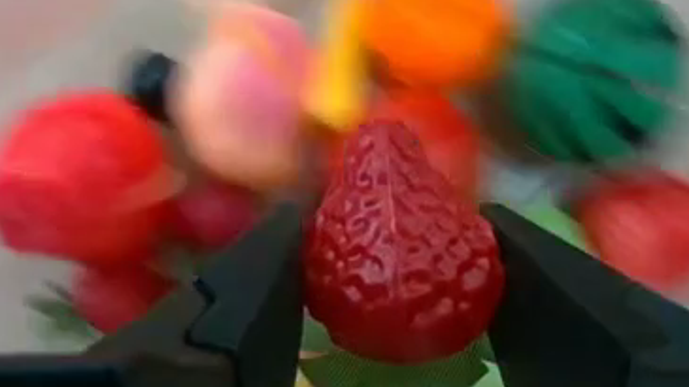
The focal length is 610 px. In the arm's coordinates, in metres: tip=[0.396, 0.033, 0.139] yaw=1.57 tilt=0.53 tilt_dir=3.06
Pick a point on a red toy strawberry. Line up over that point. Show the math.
Red toy strawberry: pixel (397, 240)
Going straight down, the gripper lands at: (390, 229)
Error right in the image ≈ -0.002 m
Error up in the image ≈ -0.002 m
Image right, in the arm's axes = (cos(yaw), sin(yaw)) = (cos(1.57), sin(1.57)) = (0.001, 1.000)
Image up, in the arm's axes = (-sin(yaw), cos(yaw)) = (-1.000, 0.001)
Move = error right × image right + error up × image up = -0.002 × (0.001, 1.000) + (-0.002) × (-1.000, 0.001) = (0.002, -0.002) m
Goal = tip + move = (0.396, 0.033) + (0.002, -0.002) = (0.398, 0.031) m
Distance to move = √(0.002² + (-0.002)²) = 0.003 m
Lined up before the move (within 0.02 m)? 0.003 < 0.02, so yes
